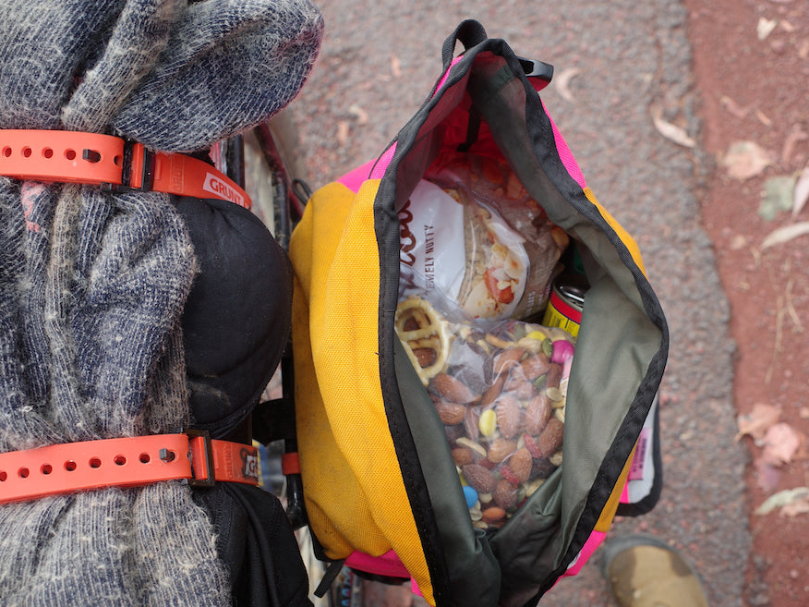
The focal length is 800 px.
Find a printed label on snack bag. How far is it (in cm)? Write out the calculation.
Pixel: (430, 243)
Opposite edges: (428, 299), (431, 184)
Size in pixels = √((431 - 428)² + (299 - 184)²) = 115 px
Physical size ≈ 8.2 cm
Distance from the camera = focal length × physical size / size in pixels = 800 × 8.2 / 115 = 57.0 cm
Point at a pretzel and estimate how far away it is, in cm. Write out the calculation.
Pixel: (423, 336)
Opposite edges: (411, 297), (434, 374)
Size in pixels = √((434 - 411)² + (374 - 297)²) = 80 px
Physical size ≈ 5.6 cm
Distance from the camera = focal length × physical size / size in pixels = 800 × 5.6 / 80 = 56.0 cm
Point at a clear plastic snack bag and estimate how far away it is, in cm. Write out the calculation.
Pixel: (491, 400)
Opposite edges: (416, 296), (529, 495)
Size in pixels = √((529 - 416)² + (495 - 296)²) = 229 px
Physical size ≈ 15.5 cm
Distance from the camera = focal length × physical size / size in pixels = 800 × 15.5 / 229 = 54.1 cm
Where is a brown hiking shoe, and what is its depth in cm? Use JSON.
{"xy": [660, 594], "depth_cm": 82.3}
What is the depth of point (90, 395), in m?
0.41
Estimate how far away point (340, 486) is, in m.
0.51
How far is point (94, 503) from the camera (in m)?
0.41
